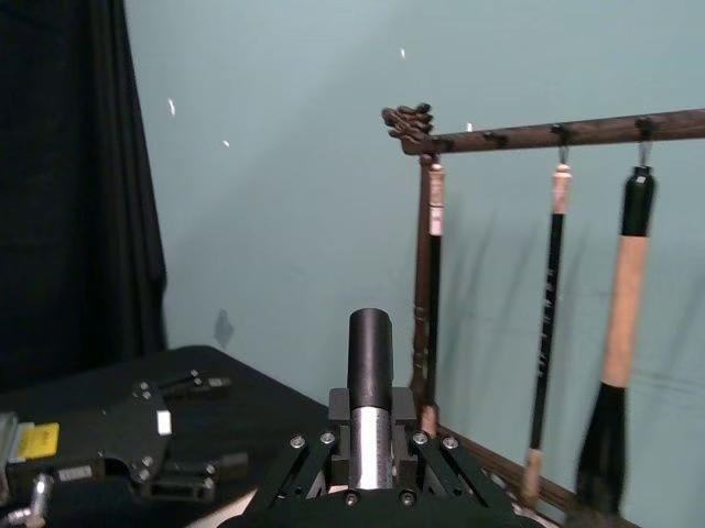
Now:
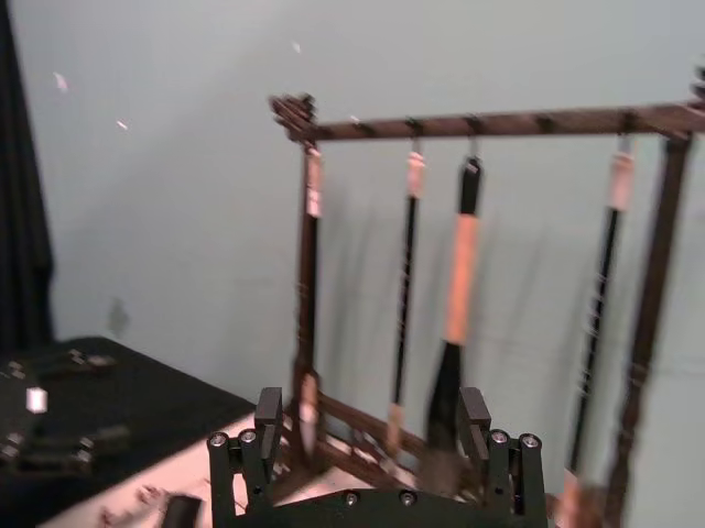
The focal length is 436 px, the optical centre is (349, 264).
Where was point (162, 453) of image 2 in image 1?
[271, 471]
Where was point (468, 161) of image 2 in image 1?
[637, 171]
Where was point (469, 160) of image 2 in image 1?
[638, 170]
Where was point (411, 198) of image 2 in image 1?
[555, 215]
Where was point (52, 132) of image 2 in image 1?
[165, 154]
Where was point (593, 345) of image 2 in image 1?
out of view
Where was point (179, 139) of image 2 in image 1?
[281, 155]
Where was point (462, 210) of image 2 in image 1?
[624, 230]
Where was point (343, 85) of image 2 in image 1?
[455, 90]
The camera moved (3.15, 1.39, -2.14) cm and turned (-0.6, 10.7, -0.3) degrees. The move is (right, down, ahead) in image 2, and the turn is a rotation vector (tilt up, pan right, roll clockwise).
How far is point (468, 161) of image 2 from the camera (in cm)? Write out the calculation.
In image 1: (637, 171)
Lens distortion: small
Without the rotation = (637, 171) rotated by (0.6, -10.7, 0.3) degrees = (533, 176)
Parallax in x = 533 - 468 = 65 px
Pixels from centre = 533 - 349 = 184 px
Depth = (focal length * move right - pixels from centre * move ahead) / parallax = (436 * 3.15 - 184 * (-2.14)) / 65 = (1373.4 - (-393.76)) / 65 = 1767.16 / 65 = 27.2 cm
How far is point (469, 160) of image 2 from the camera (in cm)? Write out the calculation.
In image 1: (638, 170)
Lens distortion: small
Without the rotation = (638, 170) rotated by (0.6, -10.7, 0.3) degrees = (534, 176)
Parallax in x = 534 - 469 = 65 px
Pixels from centre = 534 - 349 = 185 px
Depth = (focal length * move right - pixels from centre * move ahead) / parallax = (436 * 3.15 - 185 * (-2.14)) / 65 = (1373.4 - (-395.9)) / 65 = 1769.3 / 65 = 27.2 cm
